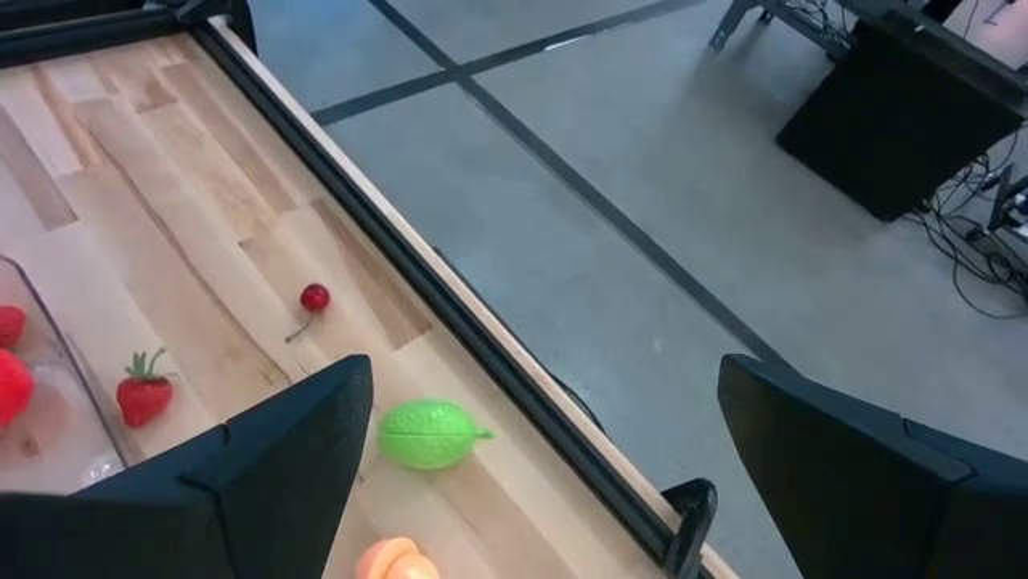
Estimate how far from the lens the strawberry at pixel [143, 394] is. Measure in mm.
345 millimetres.
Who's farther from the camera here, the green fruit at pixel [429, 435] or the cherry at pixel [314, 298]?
The cherry.
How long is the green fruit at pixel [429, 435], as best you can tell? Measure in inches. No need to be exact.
3 inches.
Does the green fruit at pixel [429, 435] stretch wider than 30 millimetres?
Yes.
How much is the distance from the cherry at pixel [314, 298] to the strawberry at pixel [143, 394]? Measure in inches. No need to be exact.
5 inches.
